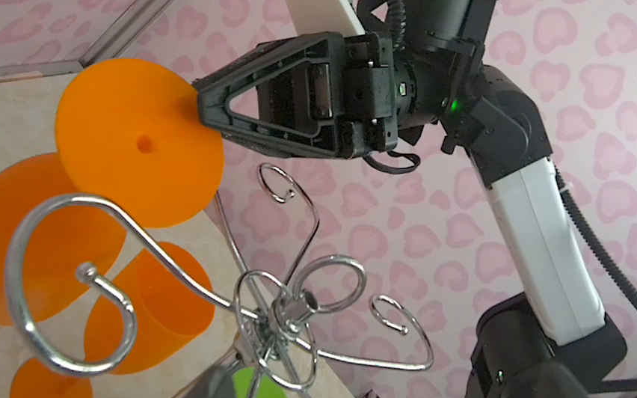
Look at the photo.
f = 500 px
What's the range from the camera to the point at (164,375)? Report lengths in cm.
Somewhere near 63.6 cm.

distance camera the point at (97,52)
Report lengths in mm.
I'd say 862 mm.

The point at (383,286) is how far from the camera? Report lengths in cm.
The camera is 92.0 cm from the point at (383,286).

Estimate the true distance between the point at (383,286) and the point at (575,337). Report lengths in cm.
I get 49.6 cm.

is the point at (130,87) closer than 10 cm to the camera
No.

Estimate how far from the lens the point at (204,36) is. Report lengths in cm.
It's 85.2 cm away.

